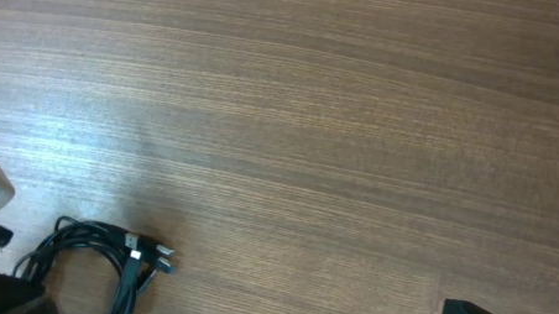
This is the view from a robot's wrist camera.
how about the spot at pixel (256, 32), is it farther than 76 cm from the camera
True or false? false
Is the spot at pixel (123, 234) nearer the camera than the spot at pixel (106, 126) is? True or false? true
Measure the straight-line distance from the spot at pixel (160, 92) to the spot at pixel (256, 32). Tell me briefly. The distance is about 11.0 cm.
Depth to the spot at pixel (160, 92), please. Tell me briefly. About 38.8 cm from the camera.
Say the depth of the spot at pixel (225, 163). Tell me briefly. 36.7 cm, roughly.
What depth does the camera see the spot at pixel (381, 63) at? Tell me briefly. The depth is 37.8 cm.
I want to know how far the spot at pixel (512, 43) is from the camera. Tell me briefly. That's 37.3 cm.
